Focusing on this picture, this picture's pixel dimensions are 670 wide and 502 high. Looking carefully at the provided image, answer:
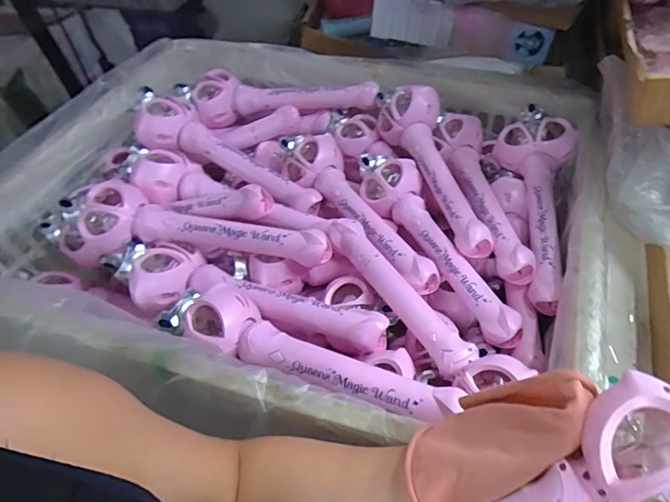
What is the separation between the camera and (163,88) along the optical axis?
841mm

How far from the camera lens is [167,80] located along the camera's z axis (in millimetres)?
844

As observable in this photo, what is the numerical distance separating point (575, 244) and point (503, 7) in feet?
1.450

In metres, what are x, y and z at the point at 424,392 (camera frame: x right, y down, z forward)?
(0.090, 0.140, 0.448)

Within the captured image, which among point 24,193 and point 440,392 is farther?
point 24,193

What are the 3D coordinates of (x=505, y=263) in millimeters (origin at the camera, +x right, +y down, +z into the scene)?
(218, 16, 569)

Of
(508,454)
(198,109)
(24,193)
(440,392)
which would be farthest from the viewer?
(198,109)

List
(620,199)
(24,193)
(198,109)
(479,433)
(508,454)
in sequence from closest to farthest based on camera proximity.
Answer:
(508,454), (479,433), (620,199), (24,193), (198,109)

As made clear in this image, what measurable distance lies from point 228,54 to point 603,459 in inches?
32.57

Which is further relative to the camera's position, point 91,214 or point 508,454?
point 91,214

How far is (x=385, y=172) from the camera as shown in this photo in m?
0.705

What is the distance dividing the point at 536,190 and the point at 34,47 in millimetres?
1455

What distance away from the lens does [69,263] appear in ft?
2.602

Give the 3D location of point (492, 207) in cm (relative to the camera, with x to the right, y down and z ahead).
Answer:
(22.5, -6.2, 63.6)

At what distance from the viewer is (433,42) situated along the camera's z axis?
855mm

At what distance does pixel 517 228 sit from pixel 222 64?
57.8 centimetres

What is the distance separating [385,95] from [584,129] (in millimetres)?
326

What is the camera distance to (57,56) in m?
1.185

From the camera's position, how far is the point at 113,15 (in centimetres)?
172.2

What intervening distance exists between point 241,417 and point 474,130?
1.847 ft

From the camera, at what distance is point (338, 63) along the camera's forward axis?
83.6 centimetres

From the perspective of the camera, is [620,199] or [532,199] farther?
[532,199]

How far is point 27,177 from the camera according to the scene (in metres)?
0.672
